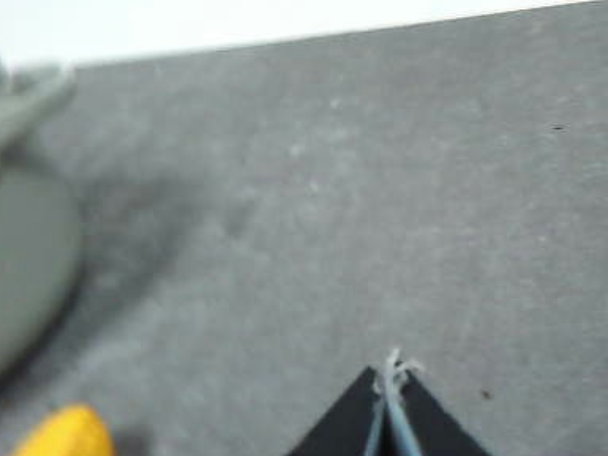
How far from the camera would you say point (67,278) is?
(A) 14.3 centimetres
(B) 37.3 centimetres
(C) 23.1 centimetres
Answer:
B
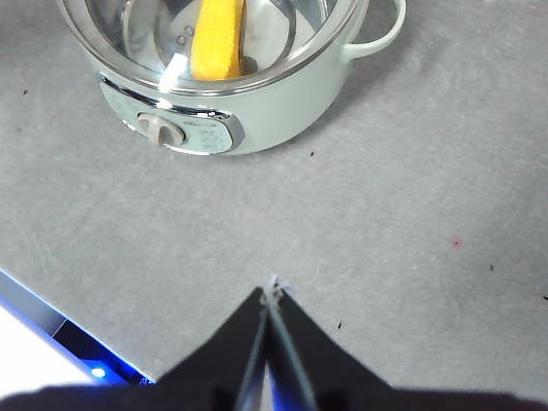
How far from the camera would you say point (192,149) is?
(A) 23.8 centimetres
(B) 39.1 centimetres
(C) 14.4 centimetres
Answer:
B
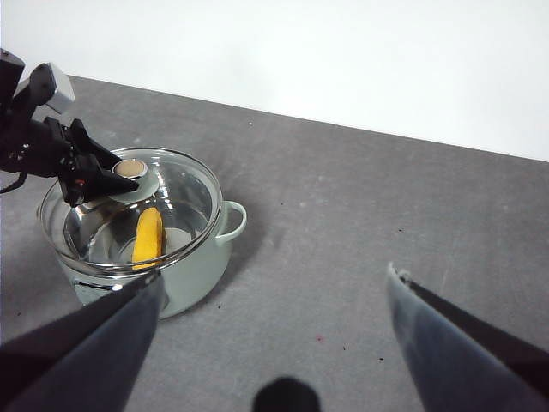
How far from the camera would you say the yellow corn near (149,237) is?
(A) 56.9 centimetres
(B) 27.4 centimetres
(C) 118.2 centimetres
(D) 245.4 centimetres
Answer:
A
